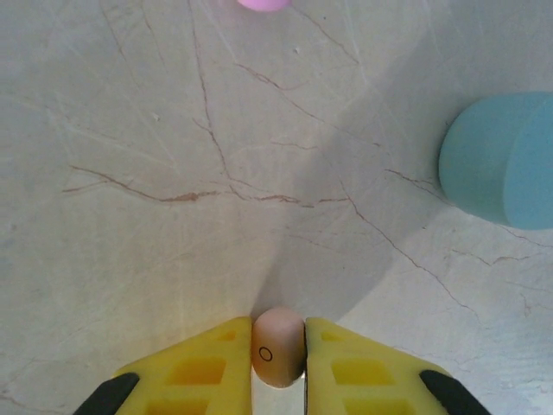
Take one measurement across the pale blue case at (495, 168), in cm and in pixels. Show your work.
True span ~ 3.7 cm
Edges: (495, 96), (495, 222)
Span in the image = 222 - 96 = 126 px
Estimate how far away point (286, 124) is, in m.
0.08
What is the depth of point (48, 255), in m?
0.07
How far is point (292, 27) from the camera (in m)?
0.08
